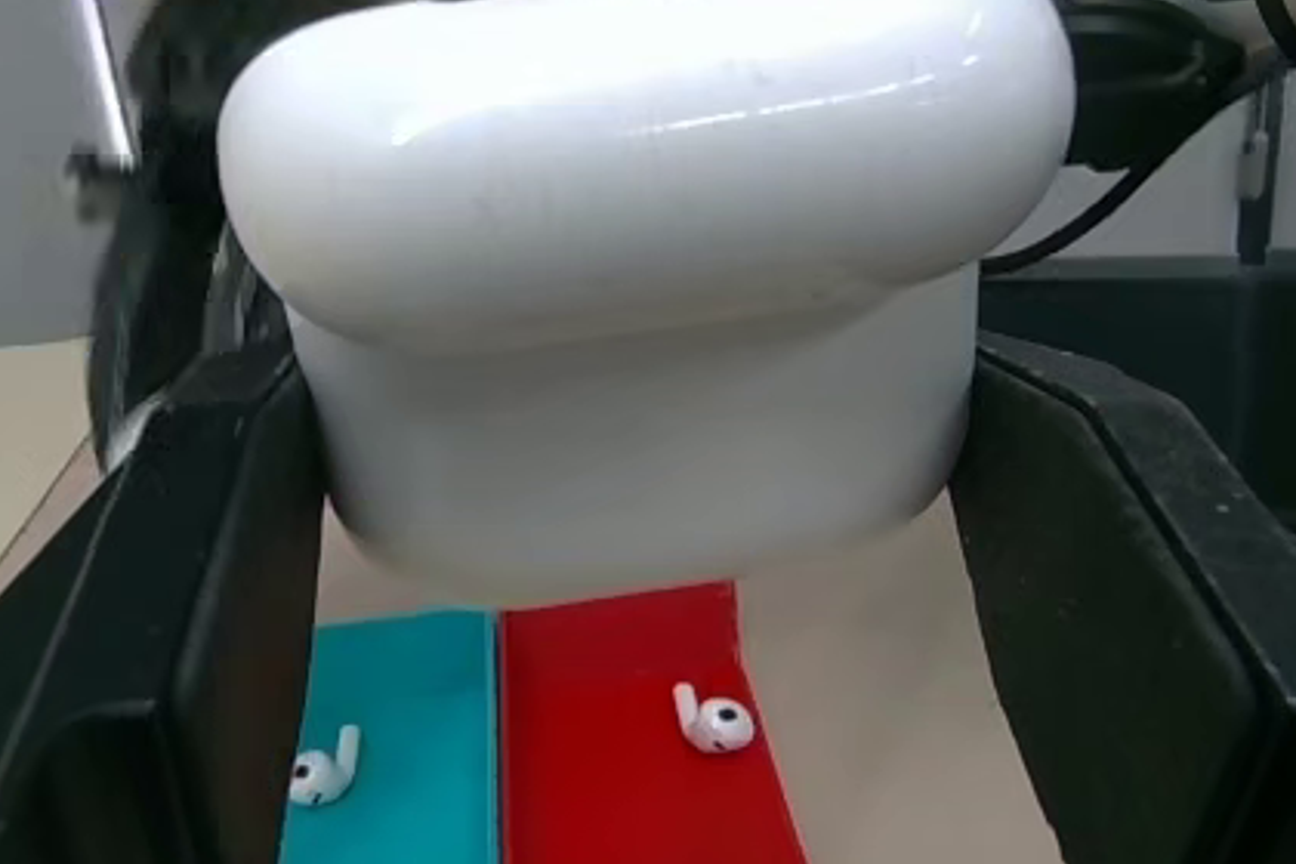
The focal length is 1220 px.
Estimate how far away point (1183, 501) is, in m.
0.07
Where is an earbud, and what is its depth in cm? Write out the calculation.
Pixel: (717, 726)
Edge pixels: (676, 710), (752, 737)
Apparent span = √((752 − 676)² + (737 − 710)²) = 81 px
True span ≈ 2.2 cm
Depth = focal length × true span ÷ apparent span = 1220 × 2.2 ÷ 81 = 33.1 cm
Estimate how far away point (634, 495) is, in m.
0.09
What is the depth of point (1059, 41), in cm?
7.5
